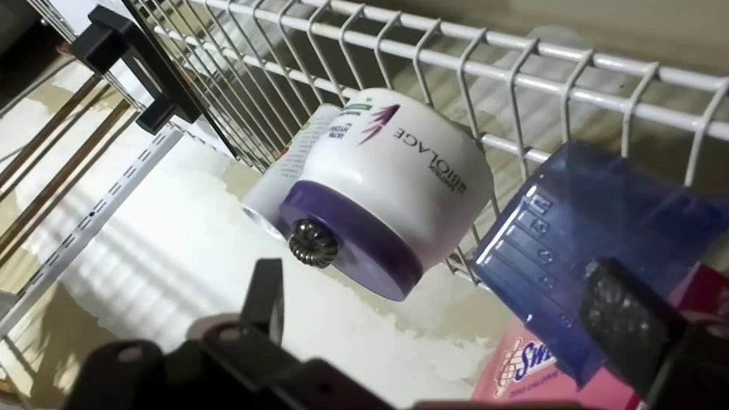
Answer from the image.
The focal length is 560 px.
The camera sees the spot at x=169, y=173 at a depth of 80.3 centimetres.
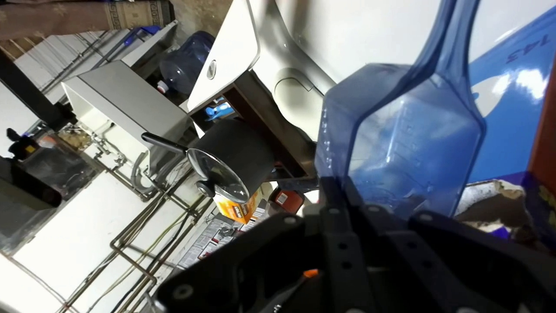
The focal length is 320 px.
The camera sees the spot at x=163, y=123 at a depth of 182.3 centimetres.
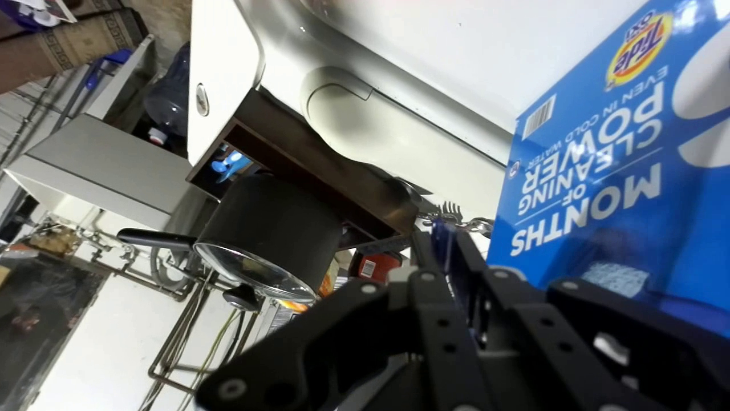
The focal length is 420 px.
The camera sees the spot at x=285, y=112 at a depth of 52.3 centimetres.
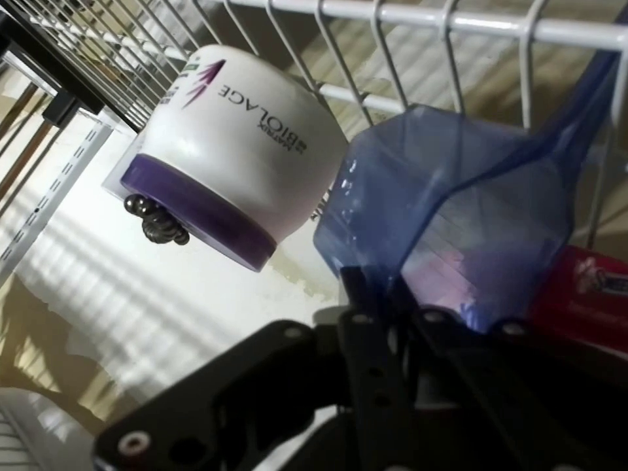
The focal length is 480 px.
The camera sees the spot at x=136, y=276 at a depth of 62.0 centimetres.
